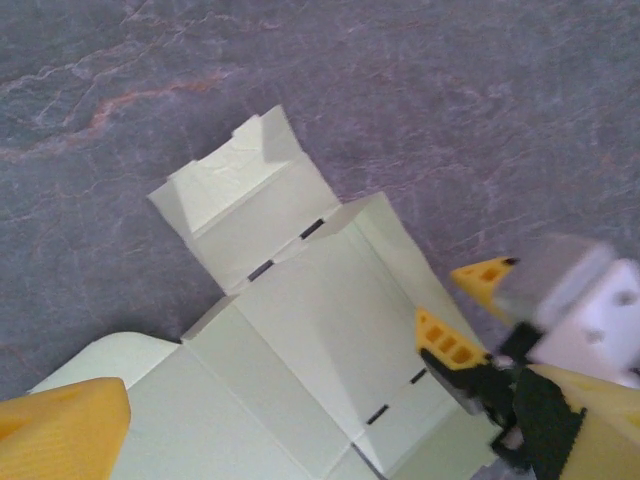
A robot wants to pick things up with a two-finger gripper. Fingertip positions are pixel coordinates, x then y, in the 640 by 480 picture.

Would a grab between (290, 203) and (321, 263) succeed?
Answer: No

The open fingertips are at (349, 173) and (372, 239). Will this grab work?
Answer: Yes

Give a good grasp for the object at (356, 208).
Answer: [[352, 186], [367, 232]]

